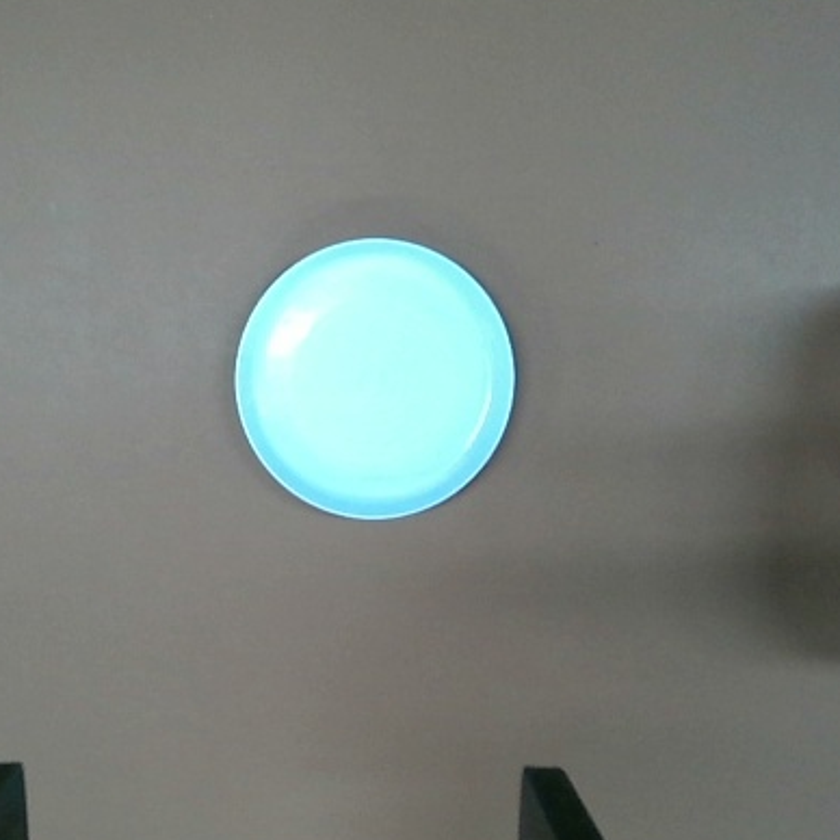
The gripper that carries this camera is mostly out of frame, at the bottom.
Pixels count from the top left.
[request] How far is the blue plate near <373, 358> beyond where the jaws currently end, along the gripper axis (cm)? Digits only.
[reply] 41.4
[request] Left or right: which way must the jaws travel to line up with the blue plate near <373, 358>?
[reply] right
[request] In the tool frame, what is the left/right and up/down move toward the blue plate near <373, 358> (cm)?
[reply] right 4.2, then up 11.9
